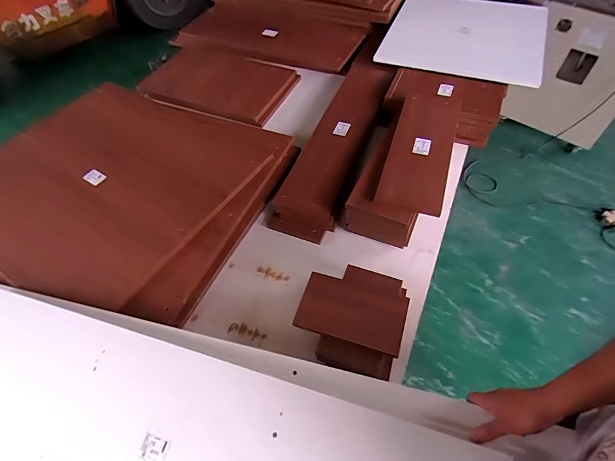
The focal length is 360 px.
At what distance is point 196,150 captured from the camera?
111.2cm

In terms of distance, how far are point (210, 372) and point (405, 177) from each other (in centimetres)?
107.2

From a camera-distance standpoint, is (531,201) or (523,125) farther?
(523,125)

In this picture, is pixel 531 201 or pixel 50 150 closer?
pixel 50 150

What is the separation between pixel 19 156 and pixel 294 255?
928 mm

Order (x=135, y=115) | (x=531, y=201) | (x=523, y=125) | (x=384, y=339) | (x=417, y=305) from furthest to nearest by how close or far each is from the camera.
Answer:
1. (x=523, y=125)
2. (x=531, y=201)
3. (x=135, y=115)
4. (x=417, y=305)
5. (x=384, y=339)

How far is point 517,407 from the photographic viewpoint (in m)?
0.56

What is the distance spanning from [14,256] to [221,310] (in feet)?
1.87

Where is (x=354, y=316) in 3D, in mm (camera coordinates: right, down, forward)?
(102, 185, 782)

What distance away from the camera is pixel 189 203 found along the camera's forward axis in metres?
1.00

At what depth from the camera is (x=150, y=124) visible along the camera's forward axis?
117.5 cm

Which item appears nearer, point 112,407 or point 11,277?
point 112,407

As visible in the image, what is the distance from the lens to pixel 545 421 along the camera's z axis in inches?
20.94

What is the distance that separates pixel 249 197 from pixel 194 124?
1.201ft

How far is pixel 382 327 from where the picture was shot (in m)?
0.76

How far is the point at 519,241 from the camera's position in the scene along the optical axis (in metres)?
1.91

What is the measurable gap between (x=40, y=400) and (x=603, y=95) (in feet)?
9.68

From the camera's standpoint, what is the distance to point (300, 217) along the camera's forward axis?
994 mm

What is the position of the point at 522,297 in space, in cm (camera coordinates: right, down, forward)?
(101.0, 31.6, 170.0)

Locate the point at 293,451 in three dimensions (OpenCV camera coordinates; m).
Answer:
(-0.022, 0.355, 0.583)

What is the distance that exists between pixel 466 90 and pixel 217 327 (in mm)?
1198

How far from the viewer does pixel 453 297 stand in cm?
165.1

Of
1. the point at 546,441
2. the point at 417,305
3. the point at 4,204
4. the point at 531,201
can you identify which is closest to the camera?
the point at 546,441
